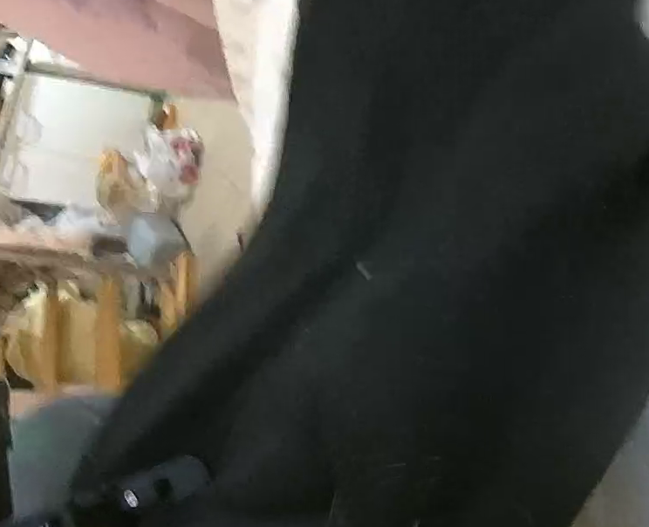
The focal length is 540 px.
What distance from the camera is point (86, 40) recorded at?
0.849 metres

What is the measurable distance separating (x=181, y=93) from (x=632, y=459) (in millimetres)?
1020

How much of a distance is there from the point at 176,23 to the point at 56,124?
74.86 inches

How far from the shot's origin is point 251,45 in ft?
1.877

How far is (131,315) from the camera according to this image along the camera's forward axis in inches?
78.27

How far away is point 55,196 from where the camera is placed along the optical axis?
2373 millimetres

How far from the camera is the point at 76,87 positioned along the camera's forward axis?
2463 mm

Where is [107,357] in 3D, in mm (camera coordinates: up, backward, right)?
(-293, -1726, -753)

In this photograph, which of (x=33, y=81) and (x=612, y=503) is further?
(x=33, y=81)

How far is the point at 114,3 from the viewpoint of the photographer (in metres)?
0.808

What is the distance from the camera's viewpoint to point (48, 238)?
4.617ft

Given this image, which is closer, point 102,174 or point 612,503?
point 612,503

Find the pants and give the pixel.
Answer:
(473, 208)

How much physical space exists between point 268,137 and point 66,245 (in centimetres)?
117.0

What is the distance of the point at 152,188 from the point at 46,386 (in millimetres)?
909

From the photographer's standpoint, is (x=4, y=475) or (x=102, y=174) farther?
(x=102, y=174)

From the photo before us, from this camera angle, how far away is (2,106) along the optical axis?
2.387 metres

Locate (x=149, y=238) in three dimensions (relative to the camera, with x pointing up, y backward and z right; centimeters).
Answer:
(11.4, -206.2, -69.5)
